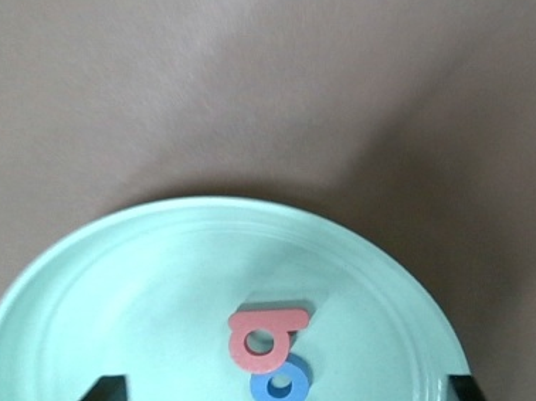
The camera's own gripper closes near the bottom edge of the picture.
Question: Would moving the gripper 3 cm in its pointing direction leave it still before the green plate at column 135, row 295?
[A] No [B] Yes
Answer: B

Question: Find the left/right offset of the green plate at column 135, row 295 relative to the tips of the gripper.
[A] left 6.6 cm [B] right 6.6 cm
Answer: A

